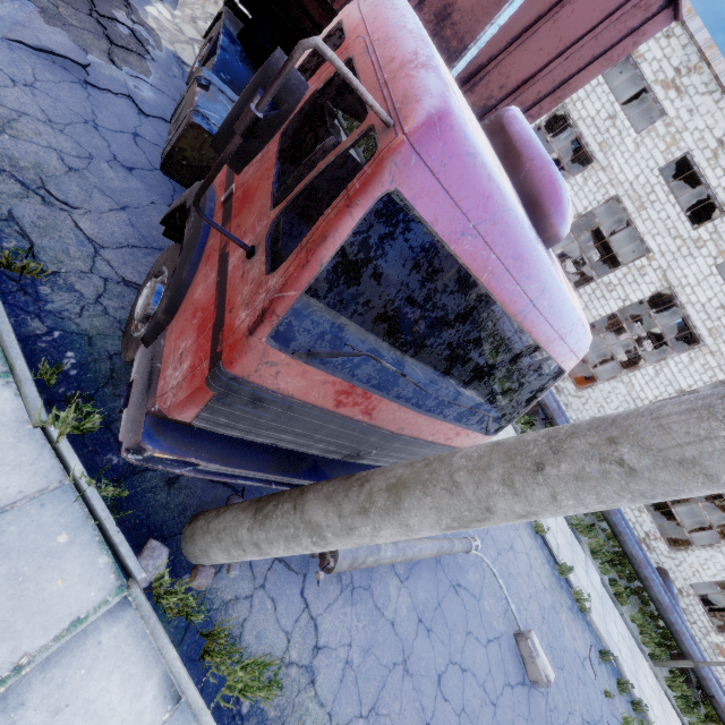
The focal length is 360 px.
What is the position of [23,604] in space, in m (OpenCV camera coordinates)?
(-2.36, 1.68, 2.52)

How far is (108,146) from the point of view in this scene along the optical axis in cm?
485

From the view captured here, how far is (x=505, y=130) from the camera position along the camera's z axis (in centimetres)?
246

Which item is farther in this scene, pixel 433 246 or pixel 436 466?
pixel 433 246

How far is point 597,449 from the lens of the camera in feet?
5.45

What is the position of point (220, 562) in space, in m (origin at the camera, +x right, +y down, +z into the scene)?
(-1.28, 1.80, 3.27)

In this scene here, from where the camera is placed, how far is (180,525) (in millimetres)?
3490

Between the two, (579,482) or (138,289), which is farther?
(138,289)

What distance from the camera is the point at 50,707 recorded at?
238cm

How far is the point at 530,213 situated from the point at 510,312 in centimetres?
66

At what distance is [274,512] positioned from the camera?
281 cm

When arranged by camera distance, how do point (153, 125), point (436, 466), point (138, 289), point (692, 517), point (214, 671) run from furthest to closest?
point (692, 517) > point (153, 125) > point (138, 289) > point (214, 671) > point (436, 466)

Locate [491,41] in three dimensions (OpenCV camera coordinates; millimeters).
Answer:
(1412, -3526, 3980)

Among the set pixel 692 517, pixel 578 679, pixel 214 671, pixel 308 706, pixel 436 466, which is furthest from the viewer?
pixel 692 517

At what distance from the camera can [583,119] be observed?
1534cm

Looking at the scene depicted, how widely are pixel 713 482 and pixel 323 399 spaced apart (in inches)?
71.9

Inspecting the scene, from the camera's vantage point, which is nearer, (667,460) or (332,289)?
(667,460)

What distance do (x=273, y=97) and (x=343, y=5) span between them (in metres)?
3.27

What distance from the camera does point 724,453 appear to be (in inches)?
55.7

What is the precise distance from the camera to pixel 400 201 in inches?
602

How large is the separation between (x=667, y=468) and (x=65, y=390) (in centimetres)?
432

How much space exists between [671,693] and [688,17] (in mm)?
24848

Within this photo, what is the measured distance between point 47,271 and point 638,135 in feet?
65.3
